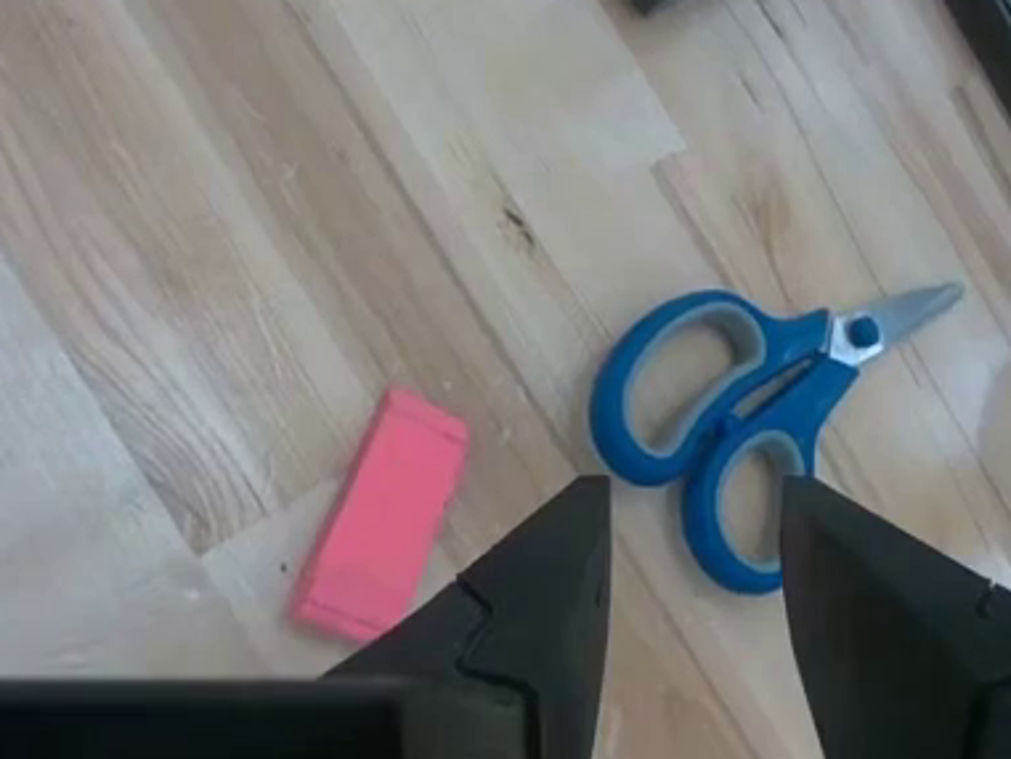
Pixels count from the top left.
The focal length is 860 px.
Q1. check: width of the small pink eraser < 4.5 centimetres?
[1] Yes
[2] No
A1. 1

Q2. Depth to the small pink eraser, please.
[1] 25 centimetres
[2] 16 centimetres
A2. 2

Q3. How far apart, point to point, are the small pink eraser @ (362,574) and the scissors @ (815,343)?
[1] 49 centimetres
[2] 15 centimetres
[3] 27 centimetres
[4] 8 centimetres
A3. 2

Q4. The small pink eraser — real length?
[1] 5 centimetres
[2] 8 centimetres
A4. 1

